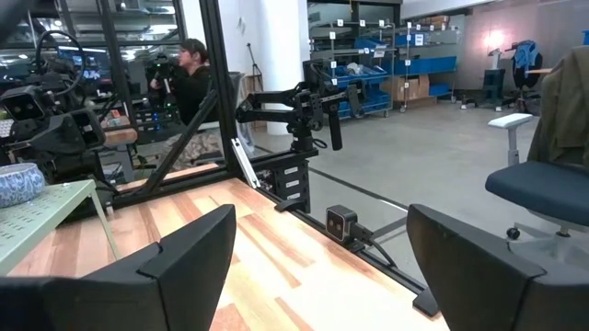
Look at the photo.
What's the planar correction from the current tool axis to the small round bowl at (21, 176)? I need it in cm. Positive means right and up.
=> -35.8, -7.8
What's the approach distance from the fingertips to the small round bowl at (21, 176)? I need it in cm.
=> 24.9
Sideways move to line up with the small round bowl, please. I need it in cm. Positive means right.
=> -35.8
